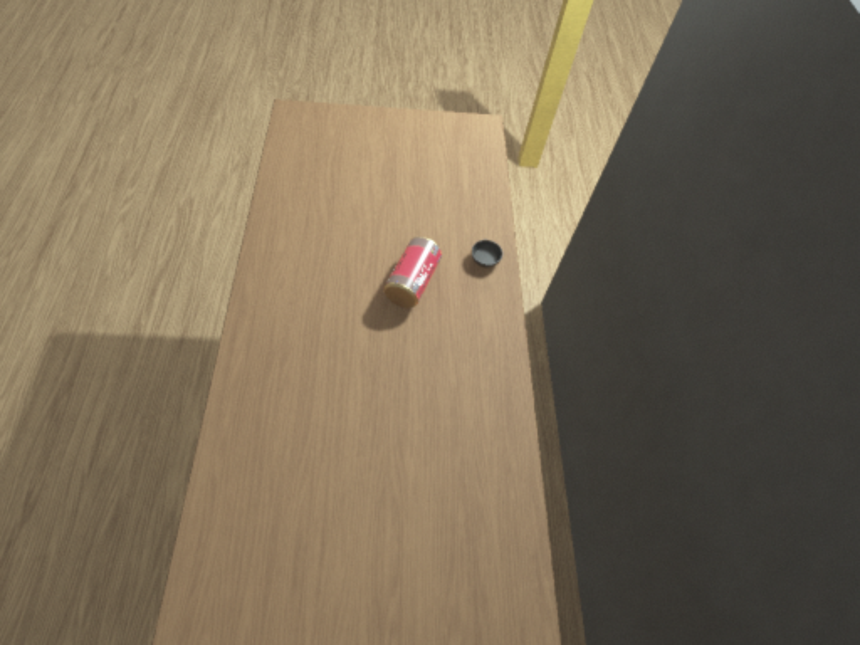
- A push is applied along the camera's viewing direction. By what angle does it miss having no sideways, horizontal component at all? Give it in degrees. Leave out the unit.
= 32
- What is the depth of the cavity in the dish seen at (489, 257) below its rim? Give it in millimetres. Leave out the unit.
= 18
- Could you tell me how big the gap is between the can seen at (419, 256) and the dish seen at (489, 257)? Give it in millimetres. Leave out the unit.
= 62
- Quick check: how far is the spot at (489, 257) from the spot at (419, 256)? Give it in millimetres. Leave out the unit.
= 162
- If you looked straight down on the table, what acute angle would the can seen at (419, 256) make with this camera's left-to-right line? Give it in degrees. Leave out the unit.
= 68
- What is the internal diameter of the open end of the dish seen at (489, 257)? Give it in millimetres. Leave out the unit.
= 57
